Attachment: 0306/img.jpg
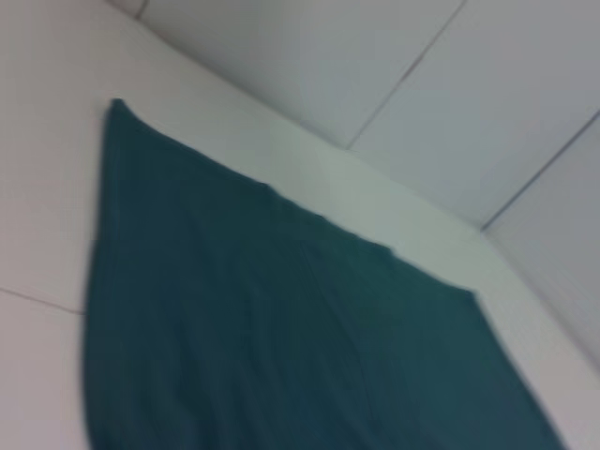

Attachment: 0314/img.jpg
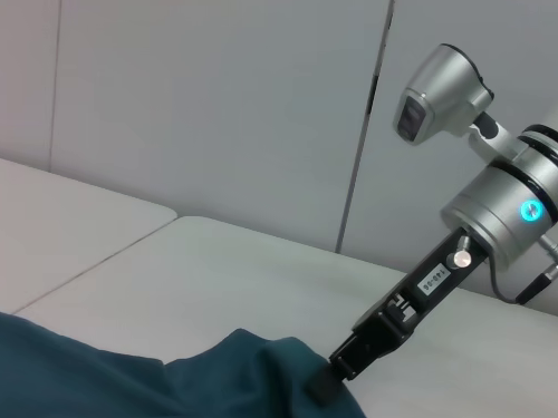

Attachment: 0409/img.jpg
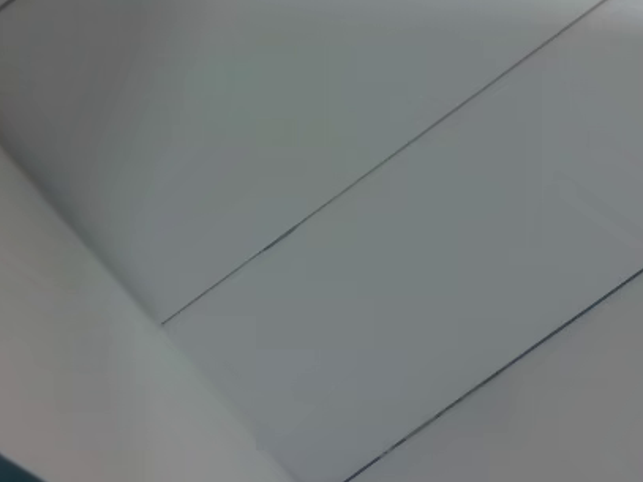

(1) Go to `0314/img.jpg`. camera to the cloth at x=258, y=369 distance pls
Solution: As far as I can tell, the cloth at x=258, y=369 is 50.1 centimeters from the camera.
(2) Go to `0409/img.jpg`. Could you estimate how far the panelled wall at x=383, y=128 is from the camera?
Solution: The camera is separated from the panelled wall at x=383, y=128 by 111.7 centimeters.
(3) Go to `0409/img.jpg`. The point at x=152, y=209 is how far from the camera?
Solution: Measured from the camera, the point at x=152, y=209 is 105.6 centimeters away.
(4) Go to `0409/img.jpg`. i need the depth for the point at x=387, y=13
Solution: Measured from the camera, the point at x=387, y=13 is 105.9 centimeters away.
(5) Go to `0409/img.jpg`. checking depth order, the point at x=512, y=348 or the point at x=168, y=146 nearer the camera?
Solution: Between the point at x=512, y=348 and the point at x=168, y=146, the one closer to the camera is the point at x=168, y=146.
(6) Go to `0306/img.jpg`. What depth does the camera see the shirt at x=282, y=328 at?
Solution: The distance from the camera to the shirt at x=282, y=328 is 44.4 centimeters.
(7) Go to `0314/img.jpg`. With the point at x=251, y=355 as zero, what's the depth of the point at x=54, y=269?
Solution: Taking the point at x=251, y=355 as the reference, the point at x=54, y=269 is farther away by 10.2 centimeters.
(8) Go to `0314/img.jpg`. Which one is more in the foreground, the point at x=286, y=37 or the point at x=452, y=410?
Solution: Looking at the point at x=286, y=37 and the point at x=452, y=410, the camera sits closer to the point at x=452, y=410.
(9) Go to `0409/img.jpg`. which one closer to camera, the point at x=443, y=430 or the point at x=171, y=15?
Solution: When the point at x=443, y=430 and the point at x=171, y=15 are compared by distance to the camera, the closer is the point at x=171, y=15.
